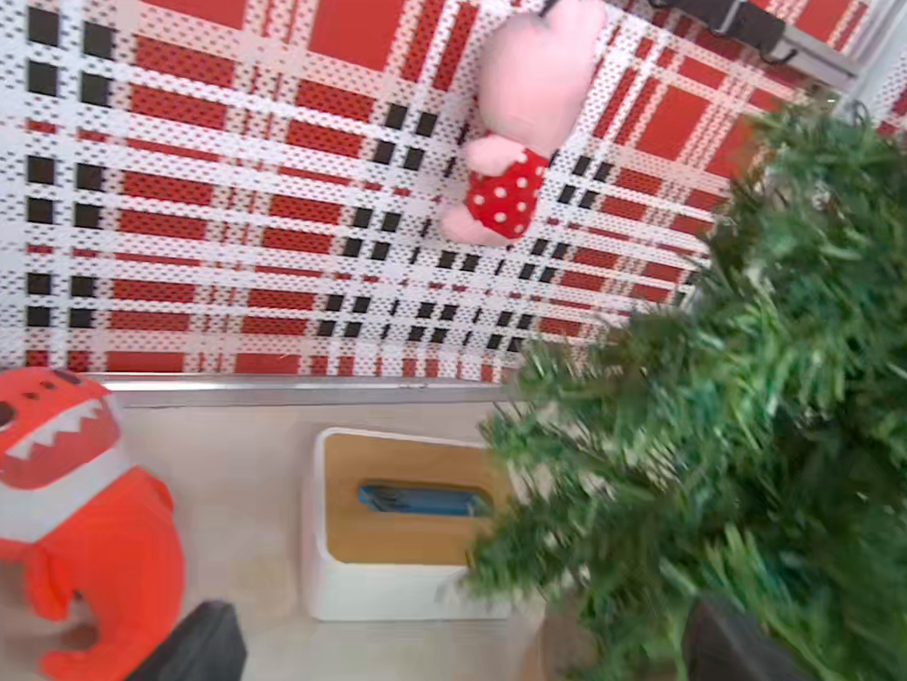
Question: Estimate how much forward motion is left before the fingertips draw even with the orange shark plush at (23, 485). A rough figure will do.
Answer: About 19 cm along the axis.

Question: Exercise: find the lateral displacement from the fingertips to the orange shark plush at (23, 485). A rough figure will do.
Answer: Looks like 25 cm left.

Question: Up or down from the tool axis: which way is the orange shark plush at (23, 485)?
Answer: Move down.

